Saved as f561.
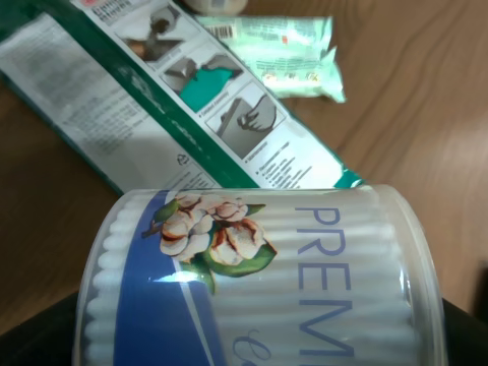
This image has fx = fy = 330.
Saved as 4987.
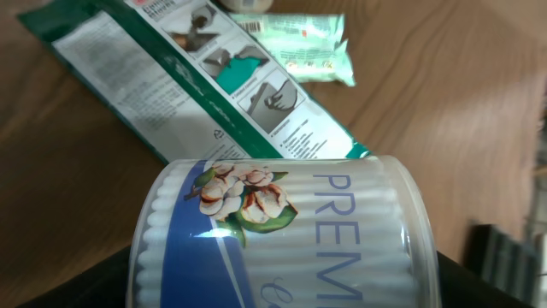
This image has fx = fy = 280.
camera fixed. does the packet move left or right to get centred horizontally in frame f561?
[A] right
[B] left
[A] right
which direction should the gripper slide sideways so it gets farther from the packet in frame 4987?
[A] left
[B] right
[B] right
